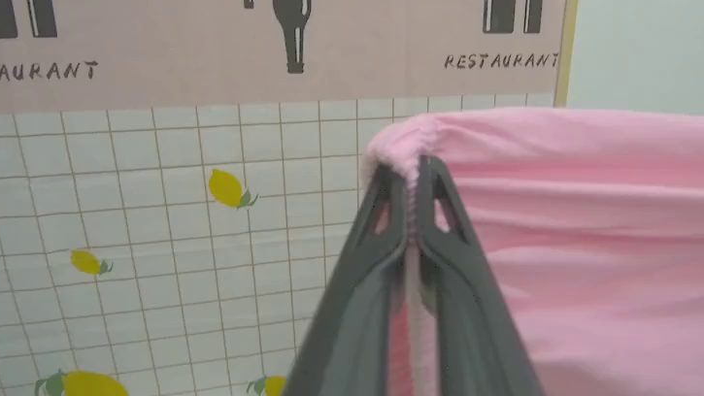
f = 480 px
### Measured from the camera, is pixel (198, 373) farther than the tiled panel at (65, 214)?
yes

